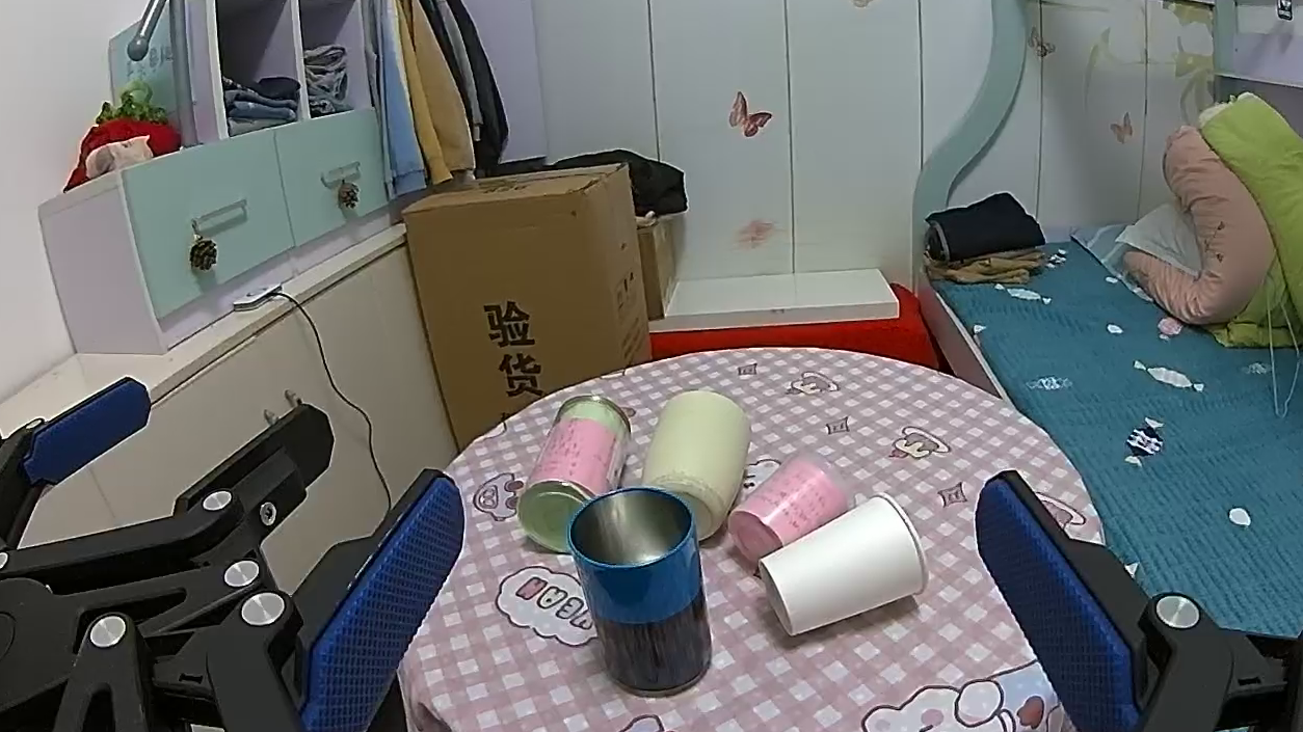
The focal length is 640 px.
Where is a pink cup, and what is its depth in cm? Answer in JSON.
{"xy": [790, 504], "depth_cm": 40.8}
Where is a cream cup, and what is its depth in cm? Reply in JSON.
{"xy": [697, 457], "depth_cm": 44.9}
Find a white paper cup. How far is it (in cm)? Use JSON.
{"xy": [842, 578], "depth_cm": 34.5}
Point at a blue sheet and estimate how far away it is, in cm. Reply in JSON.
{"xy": [1237, 453], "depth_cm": 80.7}
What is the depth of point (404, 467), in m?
1.229
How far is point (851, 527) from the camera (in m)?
0.363
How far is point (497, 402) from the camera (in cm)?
139.3
